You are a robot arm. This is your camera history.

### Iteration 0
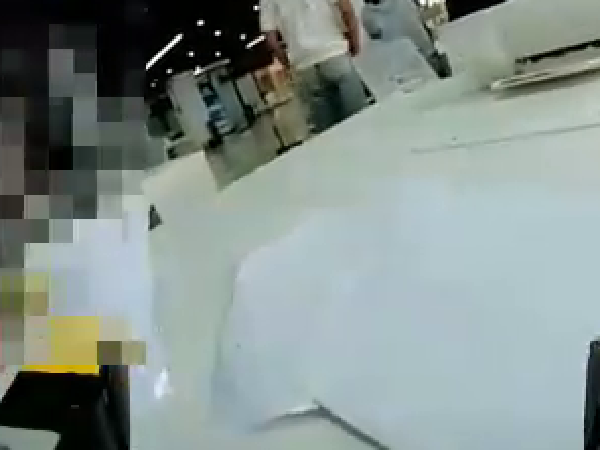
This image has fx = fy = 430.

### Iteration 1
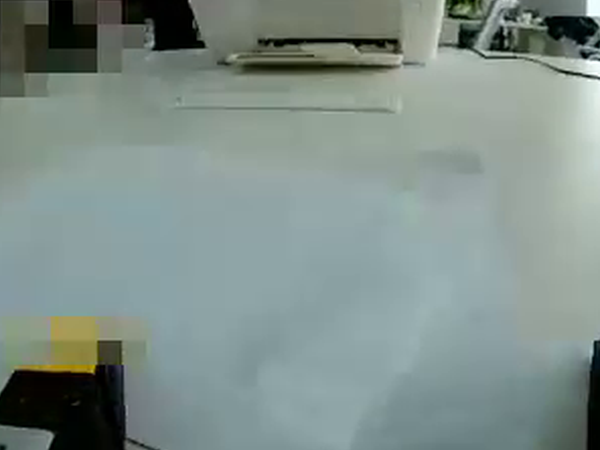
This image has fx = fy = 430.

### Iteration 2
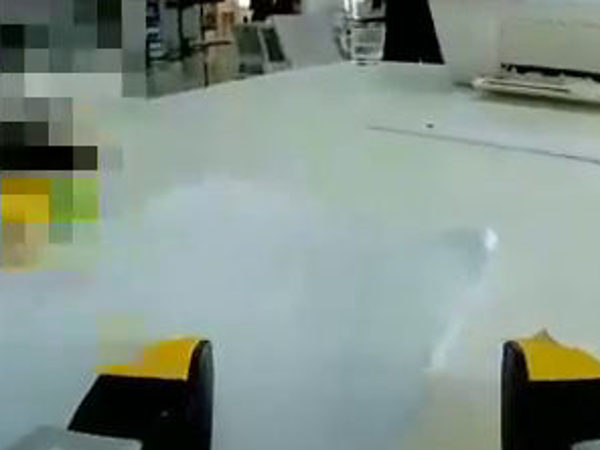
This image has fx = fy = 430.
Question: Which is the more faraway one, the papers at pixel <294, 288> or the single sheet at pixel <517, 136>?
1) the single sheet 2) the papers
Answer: 1)

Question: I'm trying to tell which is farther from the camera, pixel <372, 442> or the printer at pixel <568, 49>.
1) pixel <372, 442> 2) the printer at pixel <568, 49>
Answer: 2)

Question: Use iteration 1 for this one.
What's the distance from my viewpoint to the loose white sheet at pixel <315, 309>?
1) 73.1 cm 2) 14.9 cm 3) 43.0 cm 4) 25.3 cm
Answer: 2)

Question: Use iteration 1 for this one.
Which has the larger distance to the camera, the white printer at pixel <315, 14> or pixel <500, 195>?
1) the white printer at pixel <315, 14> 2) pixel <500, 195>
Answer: 1)

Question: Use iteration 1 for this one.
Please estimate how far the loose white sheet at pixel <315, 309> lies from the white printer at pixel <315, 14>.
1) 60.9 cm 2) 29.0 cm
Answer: 1)

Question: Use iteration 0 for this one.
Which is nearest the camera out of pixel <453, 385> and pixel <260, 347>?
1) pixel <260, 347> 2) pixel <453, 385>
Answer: 2)

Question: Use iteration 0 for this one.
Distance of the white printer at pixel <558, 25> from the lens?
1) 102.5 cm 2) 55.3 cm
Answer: 2)

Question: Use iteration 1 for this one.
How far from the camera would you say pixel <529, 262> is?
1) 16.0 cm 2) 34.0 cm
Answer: 1)

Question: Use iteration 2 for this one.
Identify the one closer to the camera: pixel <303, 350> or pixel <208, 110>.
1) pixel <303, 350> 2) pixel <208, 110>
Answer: 1)

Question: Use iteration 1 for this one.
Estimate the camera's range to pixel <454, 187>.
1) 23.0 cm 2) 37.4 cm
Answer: 1)

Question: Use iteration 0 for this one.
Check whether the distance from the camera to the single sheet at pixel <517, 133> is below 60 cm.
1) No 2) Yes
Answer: 2)

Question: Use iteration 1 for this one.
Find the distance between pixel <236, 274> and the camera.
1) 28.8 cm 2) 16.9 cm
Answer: 2)

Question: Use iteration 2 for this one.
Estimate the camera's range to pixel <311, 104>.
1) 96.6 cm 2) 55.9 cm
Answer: 2)

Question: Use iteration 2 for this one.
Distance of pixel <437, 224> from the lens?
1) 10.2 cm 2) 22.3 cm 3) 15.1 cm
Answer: 2)

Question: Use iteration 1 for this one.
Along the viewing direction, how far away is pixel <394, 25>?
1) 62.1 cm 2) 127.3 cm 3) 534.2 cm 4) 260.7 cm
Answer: 1)

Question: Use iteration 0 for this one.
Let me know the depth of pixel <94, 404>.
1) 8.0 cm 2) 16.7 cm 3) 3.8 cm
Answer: 1)

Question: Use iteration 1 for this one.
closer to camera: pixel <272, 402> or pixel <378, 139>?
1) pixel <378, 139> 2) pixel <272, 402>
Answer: 2)

